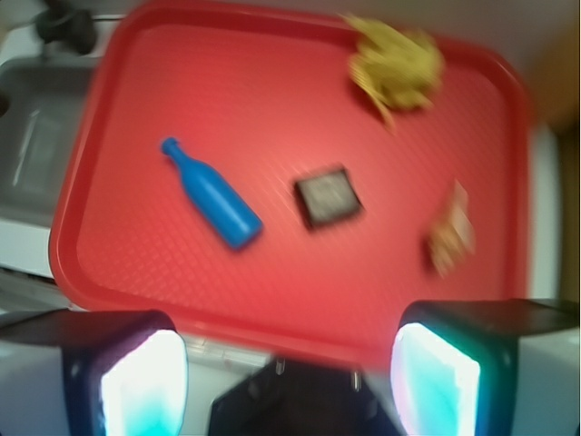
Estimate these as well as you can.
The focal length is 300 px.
[INFO] gripper opening for the blue bottle at (211, 193) (centimeters): 3.4
